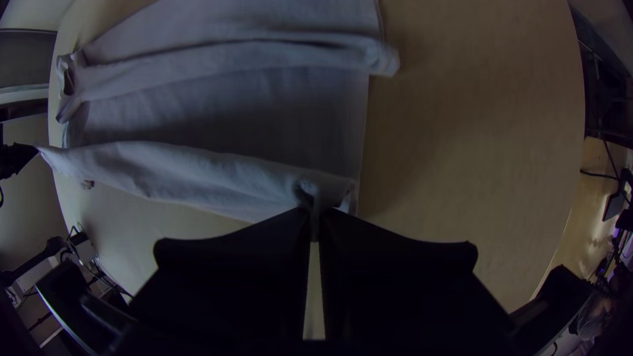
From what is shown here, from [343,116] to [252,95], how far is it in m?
0.077

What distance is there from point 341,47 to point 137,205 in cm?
31.2

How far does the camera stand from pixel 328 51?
0.520 ft

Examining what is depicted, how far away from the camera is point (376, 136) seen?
17.2 centimetres

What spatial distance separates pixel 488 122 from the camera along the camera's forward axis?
15.3 centimetres

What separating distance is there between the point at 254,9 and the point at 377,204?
0.652 feet

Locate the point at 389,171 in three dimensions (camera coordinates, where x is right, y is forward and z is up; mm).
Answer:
(59, 175, -17)

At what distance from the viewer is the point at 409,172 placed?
0.172 m

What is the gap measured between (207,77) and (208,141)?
0.195 ft

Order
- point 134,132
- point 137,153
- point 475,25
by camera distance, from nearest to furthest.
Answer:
point 475,25 < point 137,153 < point 134,132

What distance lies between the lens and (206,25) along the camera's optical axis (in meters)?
0.174

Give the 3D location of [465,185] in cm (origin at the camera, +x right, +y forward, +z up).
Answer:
(13.1, 16.6, -3.1)

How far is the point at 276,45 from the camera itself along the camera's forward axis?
0.535ft

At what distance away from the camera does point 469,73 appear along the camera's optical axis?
0.150 metres

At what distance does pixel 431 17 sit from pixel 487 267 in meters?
0.263

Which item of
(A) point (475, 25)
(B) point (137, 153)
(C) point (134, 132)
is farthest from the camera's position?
(C) point (134, 132)

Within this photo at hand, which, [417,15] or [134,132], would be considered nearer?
[417,15]

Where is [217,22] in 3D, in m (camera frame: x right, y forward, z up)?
(-0.091, 0.172, 0.119)

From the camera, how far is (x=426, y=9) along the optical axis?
147 millimetres

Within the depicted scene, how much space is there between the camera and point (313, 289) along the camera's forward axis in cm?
21.0

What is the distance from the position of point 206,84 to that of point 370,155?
0.158m

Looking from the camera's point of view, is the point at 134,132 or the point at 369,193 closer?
the point at 369,193

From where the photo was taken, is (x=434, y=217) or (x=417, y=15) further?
(x=434, y=217)
